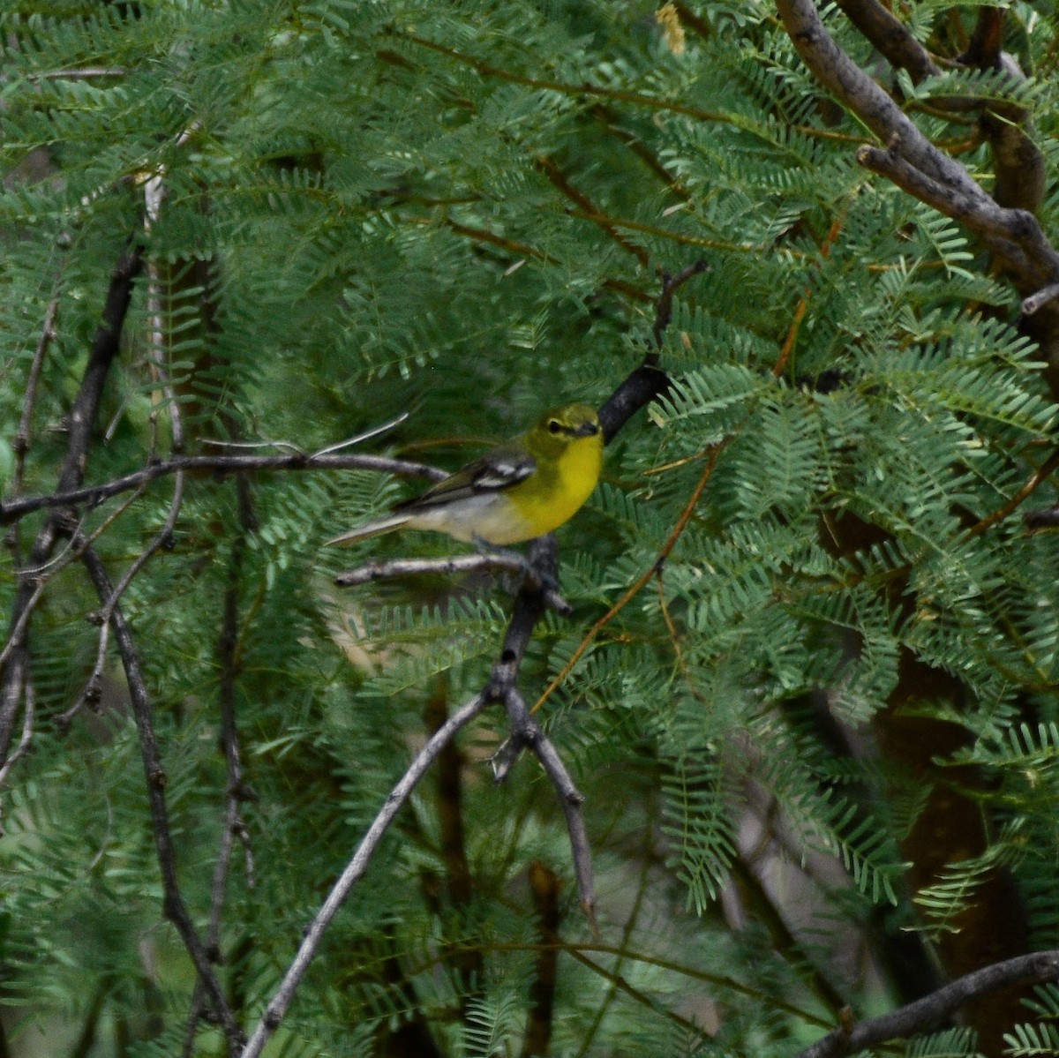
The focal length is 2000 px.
Prompt: Camera-to-thin twig @ [640, 578] range?
a) 126.6 cm
b) 74.5 cm
c) 365.6 cm
d) 215.2 cm
Response: b)

Prompt: Taking pixel [381, 100] as the reference, how far behind it is the yellow-throated vireo @ [509, 486] in depth?
a) 4.5 cm
b) 8.0 cm
c) 14.2 cm
Response: c)

Prompt: Please tell me the depth of pixel [373, 59] as seen from the camera.
a) 81.3 cm
b) 129.5 cm
c) 51.0 cm
d) 206.5 cm
Response: a)

Prompt: Need depth of pixel [990, 51] from the camera.
a) 80.7 cm
b) 42.6 cm
c) 22.5 cm
d) 11.9 cm
Response: a)

